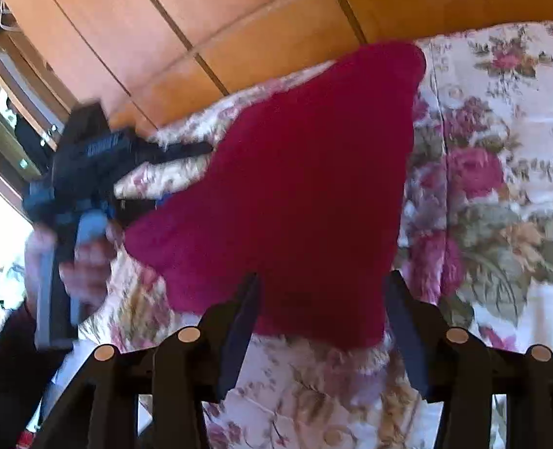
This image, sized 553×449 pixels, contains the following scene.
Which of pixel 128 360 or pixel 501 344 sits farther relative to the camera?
pixel 501 344

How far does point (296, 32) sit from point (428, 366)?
60.7 cm

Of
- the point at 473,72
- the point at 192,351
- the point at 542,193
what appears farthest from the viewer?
the point at 473,72

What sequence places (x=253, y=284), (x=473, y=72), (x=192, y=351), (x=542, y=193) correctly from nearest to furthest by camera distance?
(x=192, y=351) < (x=253, y=284) < (x=542, y=193) < (x=473, y=72)

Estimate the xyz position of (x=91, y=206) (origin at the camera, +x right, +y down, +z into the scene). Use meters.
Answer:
(-0.163, -0.013, 0.226)

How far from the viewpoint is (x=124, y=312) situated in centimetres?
36.7

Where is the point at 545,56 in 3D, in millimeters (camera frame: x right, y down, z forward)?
(302, -193, 195)

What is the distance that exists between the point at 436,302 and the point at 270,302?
0.376 ft

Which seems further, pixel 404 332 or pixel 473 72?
pixel 473 72

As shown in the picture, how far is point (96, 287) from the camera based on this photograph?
0.718 feet

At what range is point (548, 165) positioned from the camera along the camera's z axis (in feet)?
0.503

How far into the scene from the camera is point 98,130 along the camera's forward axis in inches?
9.80

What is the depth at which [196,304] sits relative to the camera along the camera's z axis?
26.0cm

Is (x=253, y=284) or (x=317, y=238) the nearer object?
(x=253, y=284)

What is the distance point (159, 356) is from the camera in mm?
71

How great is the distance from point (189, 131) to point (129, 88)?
1.479ft

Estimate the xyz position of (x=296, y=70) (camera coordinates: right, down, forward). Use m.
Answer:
(0.036, -0.332, 0.587)

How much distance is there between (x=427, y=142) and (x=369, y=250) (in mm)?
124

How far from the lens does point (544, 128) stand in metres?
0.170

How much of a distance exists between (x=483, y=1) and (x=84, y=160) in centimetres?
56.8

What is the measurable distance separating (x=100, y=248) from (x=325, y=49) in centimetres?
52.6

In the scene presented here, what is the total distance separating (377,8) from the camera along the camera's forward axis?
15.55 inches

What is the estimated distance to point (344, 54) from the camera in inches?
19.92
